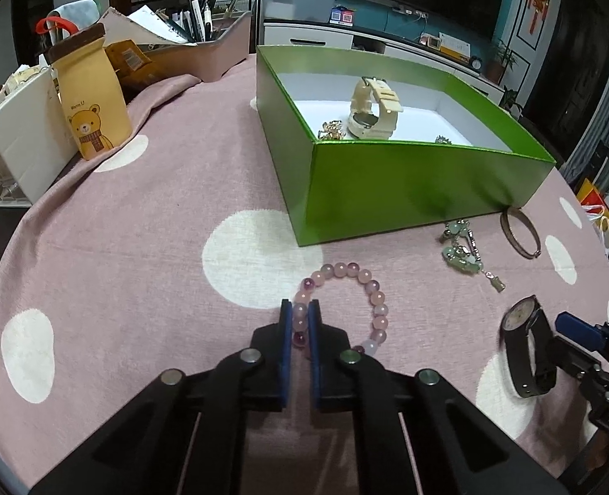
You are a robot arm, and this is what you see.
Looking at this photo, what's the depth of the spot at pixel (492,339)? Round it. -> The spot at pixel (492,339) sits about 13 centimetres away.
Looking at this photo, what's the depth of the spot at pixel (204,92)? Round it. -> The spot at pixel (204,92) sits about 27 centimetres away.
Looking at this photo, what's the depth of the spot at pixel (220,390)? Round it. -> The spot at pixel (220,390) sits about 6 centimetres away.
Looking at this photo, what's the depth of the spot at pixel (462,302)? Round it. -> The spot at pixel (462,302) sits about 14 centimetres away.
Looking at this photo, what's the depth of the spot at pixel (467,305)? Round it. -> The spot at pixel (467,305) sits about 14 centimetres away.
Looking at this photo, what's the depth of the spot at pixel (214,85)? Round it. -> The spot at pixel (214,85) sits about 29 centimetres away.
